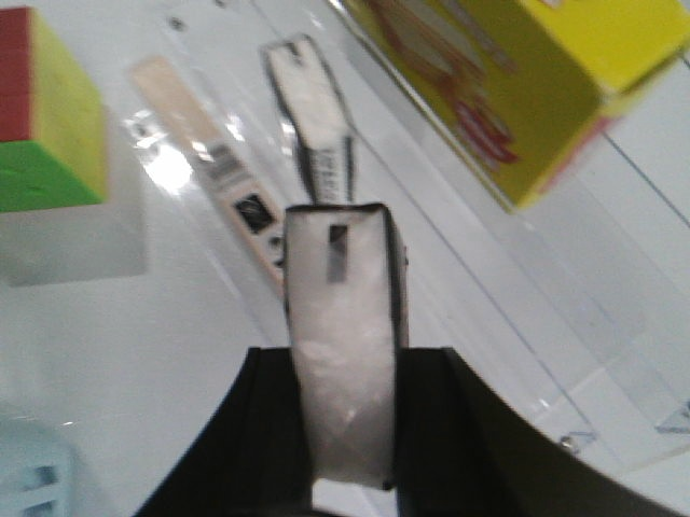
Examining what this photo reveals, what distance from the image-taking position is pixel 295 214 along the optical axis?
96 millimetres

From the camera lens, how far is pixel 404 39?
0.213 metres

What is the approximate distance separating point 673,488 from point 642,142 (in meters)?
0.244

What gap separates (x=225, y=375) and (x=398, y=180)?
0.598 feet

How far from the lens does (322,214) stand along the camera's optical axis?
95mm

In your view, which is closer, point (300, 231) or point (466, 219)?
point (300, 231)

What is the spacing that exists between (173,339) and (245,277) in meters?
0.062

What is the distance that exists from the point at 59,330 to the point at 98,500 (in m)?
0.108

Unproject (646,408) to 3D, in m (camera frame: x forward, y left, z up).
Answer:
(0.351, -0.199, -0.107)

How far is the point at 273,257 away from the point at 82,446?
0.176 meters

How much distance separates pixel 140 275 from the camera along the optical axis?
1.186ft

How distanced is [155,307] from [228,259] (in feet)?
0.186

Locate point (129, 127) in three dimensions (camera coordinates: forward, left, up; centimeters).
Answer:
(39.1, 15.5, 8.7)

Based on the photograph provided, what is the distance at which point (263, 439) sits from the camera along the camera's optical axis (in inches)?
3.30

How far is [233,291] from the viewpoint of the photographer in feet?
1.186

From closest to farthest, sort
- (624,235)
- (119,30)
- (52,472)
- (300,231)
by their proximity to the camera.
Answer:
(300,231) < (52,472) < (624,235) < (119,30)

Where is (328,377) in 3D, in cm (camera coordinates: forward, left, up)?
(9.4, 0.2, -2.3)

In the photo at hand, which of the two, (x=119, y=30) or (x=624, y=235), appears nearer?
(x=624, y=235)

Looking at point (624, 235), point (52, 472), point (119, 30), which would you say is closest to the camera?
point (52, 472)

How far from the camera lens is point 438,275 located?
1.216 ft

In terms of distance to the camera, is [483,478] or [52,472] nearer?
[483,478]

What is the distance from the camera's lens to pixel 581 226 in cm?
38.6

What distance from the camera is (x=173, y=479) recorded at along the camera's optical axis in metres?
0.076
